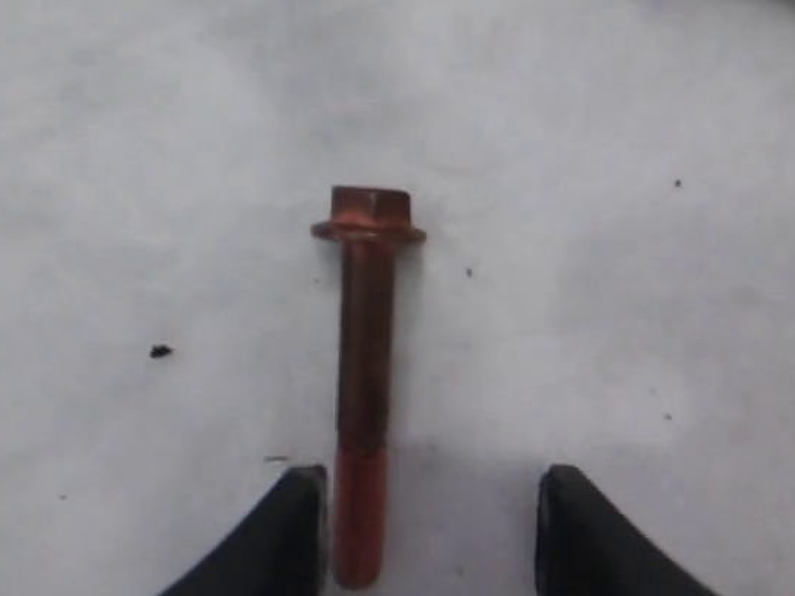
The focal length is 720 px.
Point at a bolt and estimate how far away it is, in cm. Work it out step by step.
Location: (364, 380)
Edge pixels: (368, 187), (368, 585)
Apparent size = 585 - 187 = 398 px
True size ≈ 7.3 cm
Depth = focal length · true size / apparent size = 720 · 7.3 / 398 = 13.2 cm
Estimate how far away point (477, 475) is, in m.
0.135
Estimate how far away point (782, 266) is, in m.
0.130
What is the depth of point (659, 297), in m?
0.131
